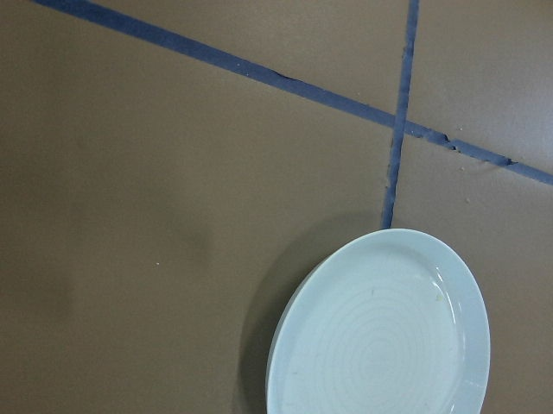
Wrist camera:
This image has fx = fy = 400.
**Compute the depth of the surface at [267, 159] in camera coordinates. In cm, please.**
About 24.6 centimeters.

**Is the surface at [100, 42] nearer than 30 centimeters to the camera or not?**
Yes.

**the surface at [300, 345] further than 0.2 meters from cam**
Yes.

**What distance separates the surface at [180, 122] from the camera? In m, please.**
About 0.221 meters.

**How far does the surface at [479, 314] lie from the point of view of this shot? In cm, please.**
About 30.7 centimeters.

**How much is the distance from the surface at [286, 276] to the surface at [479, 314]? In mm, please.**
About 163 millimeters.

